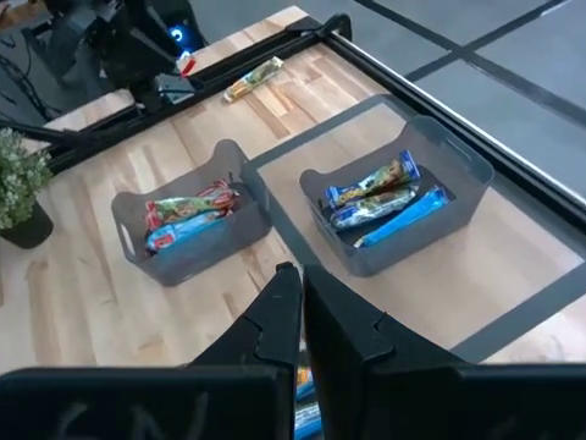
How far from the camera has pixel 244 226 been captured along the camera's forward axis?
1.708 ft

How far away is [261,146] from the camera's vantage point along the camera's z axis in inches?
26.26

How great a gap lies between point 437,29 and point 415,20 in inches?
6.86

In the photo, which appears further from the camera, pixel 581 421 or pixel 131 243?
pixel 131 243

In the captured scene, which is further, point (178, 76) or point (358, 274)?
point (178, 76)

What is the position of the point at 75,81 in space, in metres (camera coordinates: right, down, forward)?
(-1.323, -0.841, 2.328)

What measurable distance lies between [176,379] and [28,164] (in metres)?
0.62

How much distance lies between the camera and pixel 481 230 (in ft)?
1.66

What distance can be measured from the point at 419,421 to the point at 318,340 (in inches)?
1.69

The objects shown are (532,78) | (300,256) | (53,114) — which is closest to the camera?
(300,256)

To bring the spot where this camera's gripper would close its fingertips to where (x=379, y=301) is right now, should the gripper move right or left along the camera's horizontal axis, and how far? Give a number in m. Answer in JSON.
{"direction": "right", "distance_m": 0.096}

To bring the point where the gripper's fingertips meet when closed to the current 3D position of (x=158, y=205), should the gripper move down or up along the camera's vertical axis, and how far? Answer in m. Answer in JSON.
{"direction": "up", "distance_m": 0.037}

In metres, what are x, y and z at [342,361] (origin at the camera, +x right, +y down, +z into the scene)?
(0.009, 0.026, 0.073)

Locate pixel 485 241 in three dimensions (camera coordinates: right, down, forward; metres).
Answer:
(0.232, 0.026, 0.495)

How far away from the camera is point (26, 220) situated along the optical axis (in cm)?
58.4

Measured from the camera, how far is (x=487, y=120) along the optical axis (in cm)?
177.4

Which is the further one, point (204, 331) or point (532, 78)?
point (532, 78)

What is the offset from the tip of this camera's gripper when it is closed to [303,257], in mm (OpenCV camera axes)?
(8, 31, 416)

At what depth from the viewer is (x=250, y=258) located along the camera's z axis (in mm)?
538

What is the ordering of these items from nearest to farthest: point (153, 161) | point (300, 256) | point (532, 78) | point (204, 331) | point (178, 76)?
point (204, 331), point (300, 256), point (153, 161), point (178, 76), point (532, 78)

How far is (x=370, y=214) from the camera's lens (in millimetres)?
518

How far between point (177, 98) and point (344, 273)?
49.2 centimetres

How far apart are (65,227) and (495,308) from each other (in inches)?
24.85

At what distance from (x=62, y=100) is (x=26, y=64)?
24.6 cm

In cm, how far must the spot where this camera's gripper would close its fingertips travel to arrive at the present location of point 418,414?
6.3

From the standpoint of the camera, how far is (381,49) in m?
2.24

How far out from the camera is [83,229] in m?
0.63
